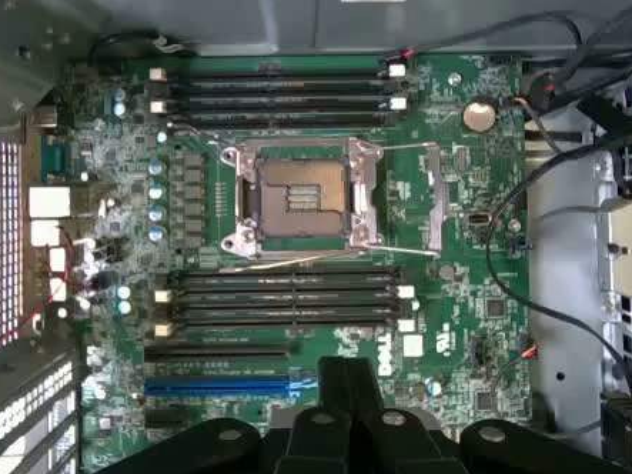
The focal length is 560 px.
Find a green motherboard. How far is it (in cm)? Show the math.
Position in the image: (197, 330)
Opposite edges: (80, 268), (484, 230)
Apparent span = √((484 − 80)² + (268 − 230)²) = 406 px
Real span ≈ 25.8 cm
Distance = focal length × real span / apparent span = 560 × 25.8 / 406 = 35.6 cm
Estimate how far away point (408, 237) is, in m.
0.358
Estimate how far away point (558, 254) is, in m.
0.365
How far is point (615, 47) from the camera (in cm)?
32.2
